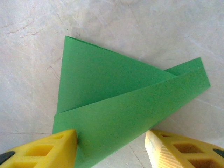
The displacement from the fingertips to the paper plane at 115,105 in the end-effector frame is 2 mm right, 24 mm up and 1 mm forward.
